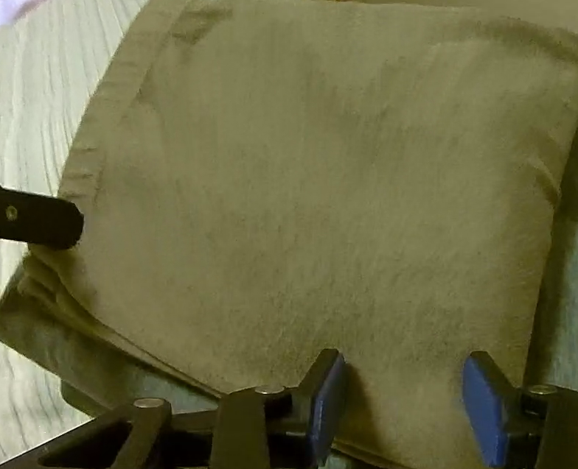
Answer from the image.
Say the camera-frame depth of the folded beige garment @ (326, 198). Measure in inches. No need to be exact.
6 inches

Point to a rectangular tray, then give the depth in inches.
not in view

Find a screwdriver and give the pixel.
no screwdriver visible

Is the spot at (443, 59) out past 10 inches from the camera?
no

